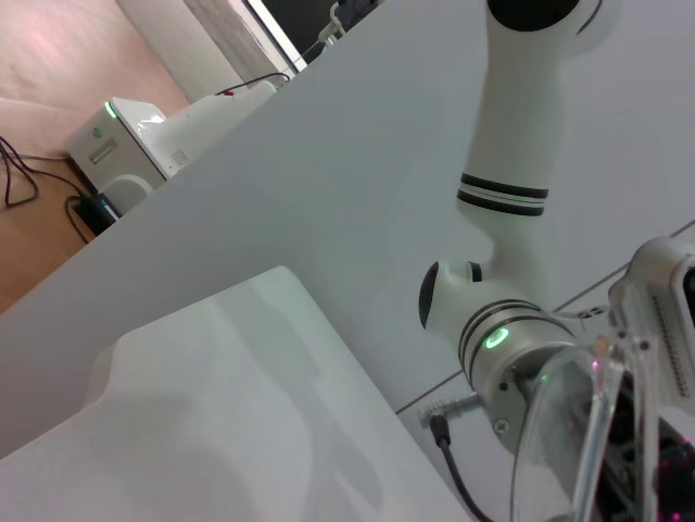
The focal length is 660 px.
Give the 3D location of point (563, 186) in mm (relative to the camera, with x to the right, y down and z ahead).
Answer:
(226, -83, 719)

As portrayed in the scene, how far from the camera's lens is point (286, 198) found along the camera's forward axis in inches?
30.66

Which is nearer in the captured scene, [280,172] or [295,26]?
[280,172]

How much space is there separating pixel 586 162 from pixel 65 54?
8.254ft

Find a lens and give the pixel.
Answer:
(565, 436)

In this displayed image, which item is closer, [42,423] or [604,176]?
[604,176]

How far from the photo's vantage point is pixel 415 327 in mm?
765

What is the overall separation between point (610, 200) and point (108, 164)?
1785 mm

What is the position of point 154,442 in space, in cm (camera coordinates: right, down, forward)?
(-10.4, 9.3, 34.5)

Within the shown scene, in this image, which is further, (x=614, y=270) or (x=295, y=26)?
(x=295, y=26)

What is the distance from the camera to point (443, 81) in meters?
0.728

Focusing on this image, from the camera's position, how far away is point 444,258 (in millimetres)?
750

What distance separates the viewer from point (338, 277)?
77.8cm

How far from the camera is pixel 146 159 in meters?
2.087

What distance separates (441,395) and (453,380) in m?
0.024

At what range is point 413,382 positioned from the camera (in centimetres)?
77.5

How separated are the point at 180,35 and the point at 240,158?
4094 millimetres

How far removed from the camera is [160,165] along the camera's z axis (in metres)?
2.071
